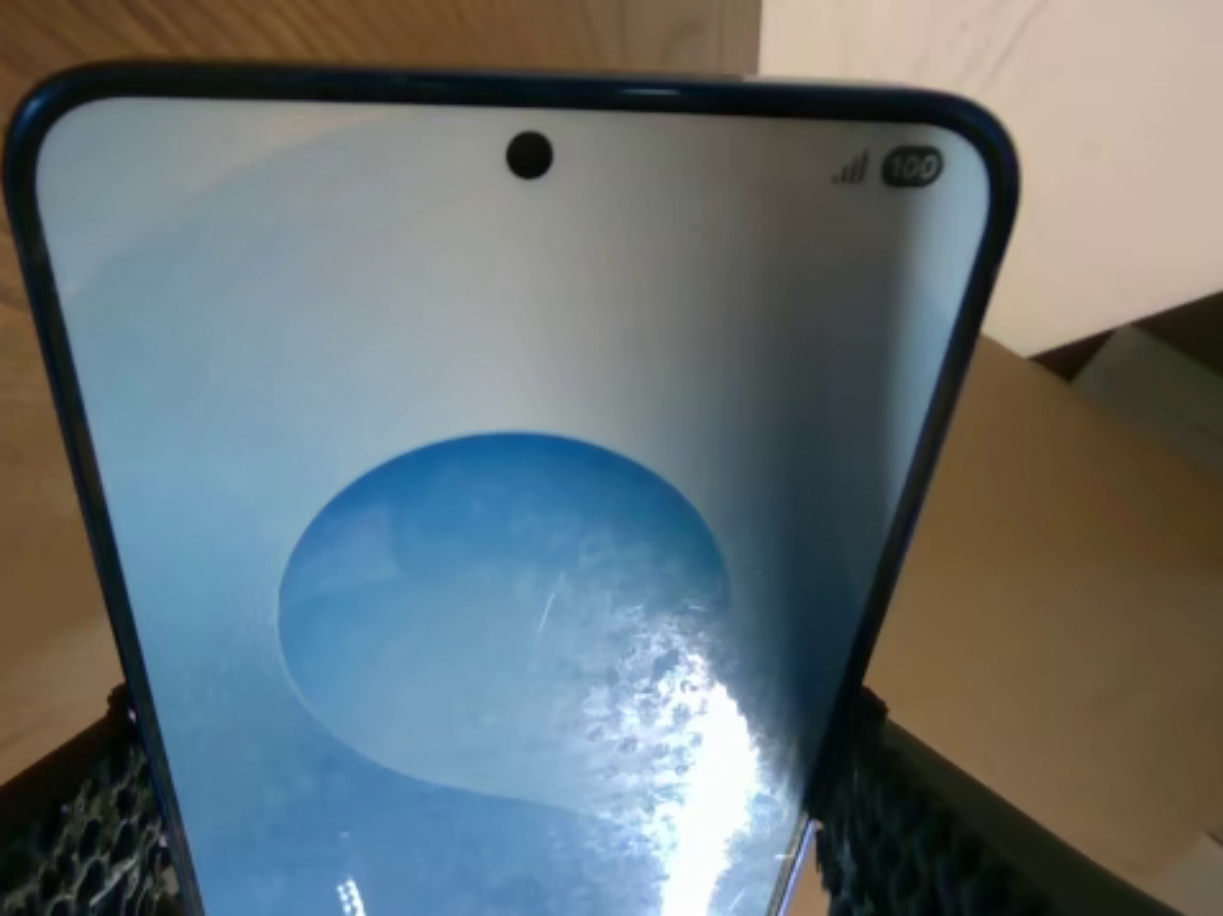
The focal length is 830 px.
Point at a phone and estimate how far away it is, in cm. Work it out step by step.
Position in the image: (510, 336)
Endpoints: (77, 487), (913, 514)
Span in pixels = √((913 - 77)² + (514 - 487)²) = 836 px
True span ≈ 7.4 cm
Distance = focal length · true span / span in pixels = 830 · 7.4 / 836 = 7.3 cm
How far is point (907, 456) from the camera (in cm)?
7.2
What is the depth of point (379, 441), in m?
0.071
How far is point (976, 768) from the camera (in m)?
0.895
